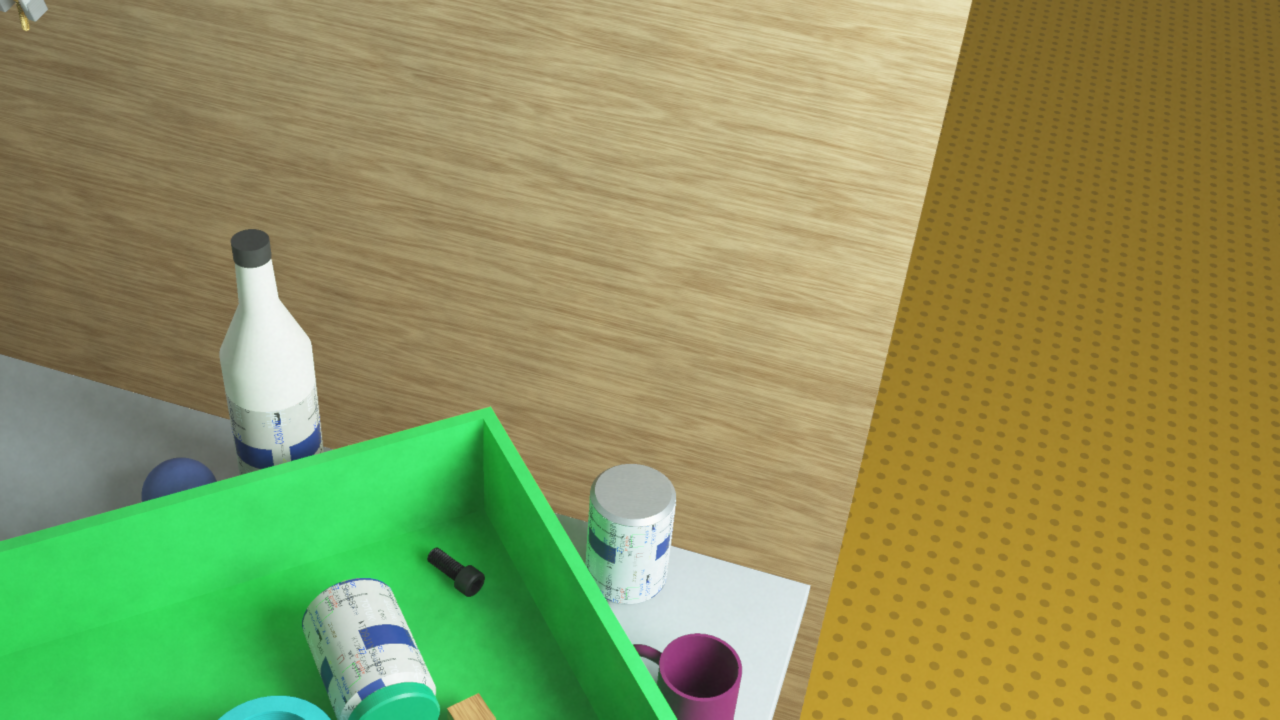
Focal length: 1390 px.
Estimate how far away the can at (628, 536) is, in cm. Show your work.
Actual size ≈ 12.6 cm
Opposite edges: (623, 604), (635, 464)
Size in the image = √((635 - 623)² + (604 - 464)²) = 141 px
Distance from the camera = focal length · actual size / size in the image = 1390 · 12.6 / 141 = 124.2 cm
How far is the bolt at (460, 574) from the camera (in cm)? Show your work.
Actual size ≈ 5.5 cm
Opposite edges: (430, 551), (479, 588)
Size in the image = √((479 - 430)² + (588 - 551)²) = 61 px
Distance from the camera = focal length · actual size / size in the image = 1390 · 5.5 / 61 = 125.3 cm
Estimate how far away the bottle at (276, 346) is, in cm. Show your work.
Actual size ≈ 7.3 cm
Opposite edges: (220, 356), (309, 341)
Size in the image = √((309 - 220)² + (356 - 341)²) = 90 px
Distance from the camera = focal length · actual size / size in the image = 1390 · 7.3 / 90 = 112.7 cm
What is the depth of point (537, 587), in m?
1.205
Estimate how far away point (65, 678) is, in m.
1.132
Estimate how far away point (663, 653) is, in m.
1.098
